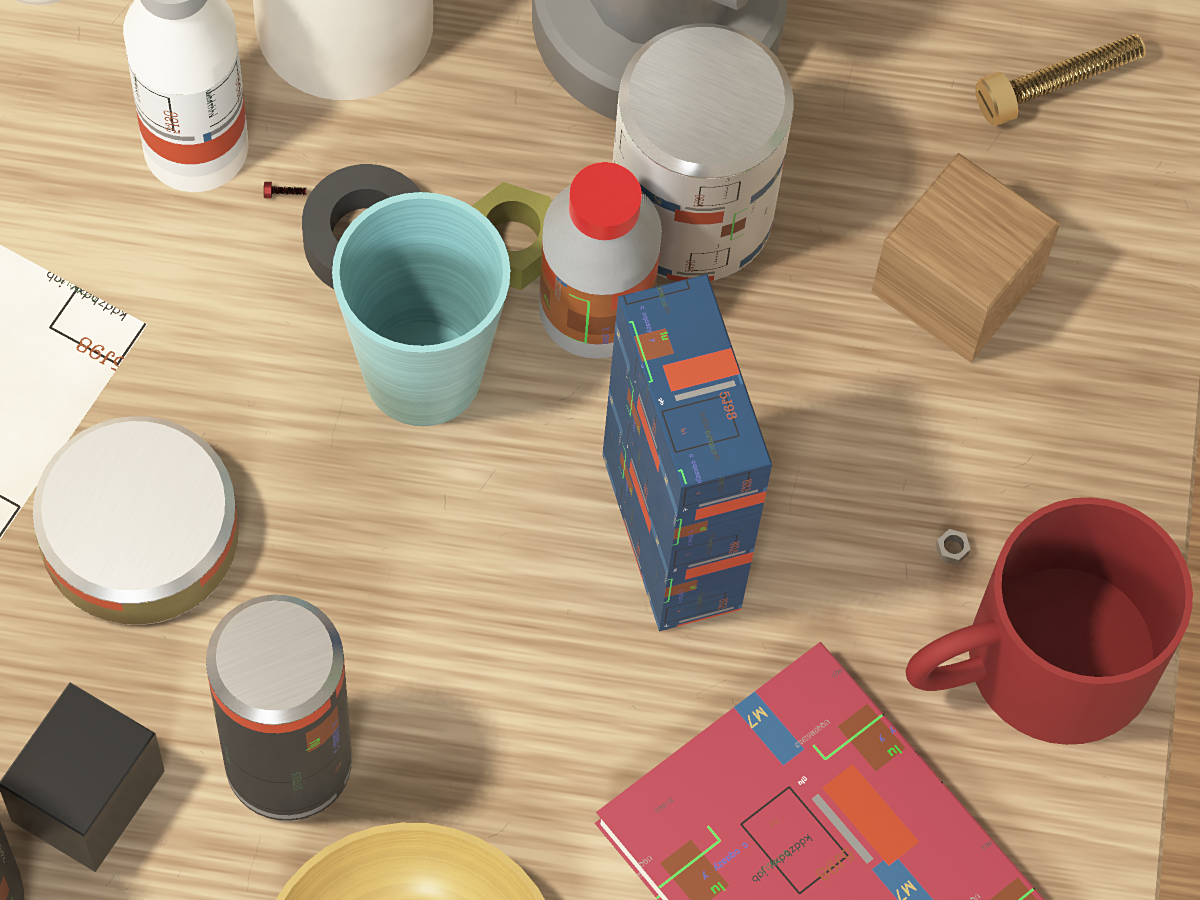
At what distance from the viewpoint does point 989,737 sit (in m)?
1.521

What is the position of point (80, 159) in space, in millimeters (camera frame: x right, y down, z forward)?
(-233, -130, 1612)

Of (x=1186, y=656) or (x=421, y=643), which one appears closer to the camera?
(x=421, y=643)

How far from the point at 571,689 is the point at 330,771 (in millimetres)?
121

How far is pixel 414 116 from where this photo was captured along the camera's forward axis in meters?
1.627

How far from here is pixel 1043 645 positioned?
1534 millimetres

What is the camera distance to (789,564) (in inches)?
60.97

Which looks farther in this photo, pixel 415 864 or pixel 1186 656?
pixel 1186 656

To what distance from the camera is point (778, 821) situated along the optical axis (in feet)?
4.876

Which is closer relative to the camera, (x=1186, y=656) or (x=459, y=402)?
(x=459, y=402)

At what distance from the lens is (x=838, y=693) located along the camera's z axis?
1.509 meters

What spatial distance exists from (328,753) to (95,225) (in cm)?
29.9

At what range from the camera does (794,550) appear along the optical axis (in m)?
1.551

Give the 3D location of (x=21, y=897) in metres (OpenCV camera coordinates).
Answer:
(-0.235, 0.182, 1.460)

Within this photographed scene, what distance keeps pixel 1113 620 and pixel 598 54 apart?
0.339 metres

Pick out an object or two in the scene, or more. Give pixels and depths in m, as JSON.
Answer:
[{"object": "cube", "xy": [964, 257], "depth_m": 1.548}, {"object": "bolt", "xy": [281, 190], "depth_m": 1.604}]

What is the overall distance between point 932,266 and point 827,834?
0.251 metres

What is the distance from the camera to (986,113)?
64.25 inches
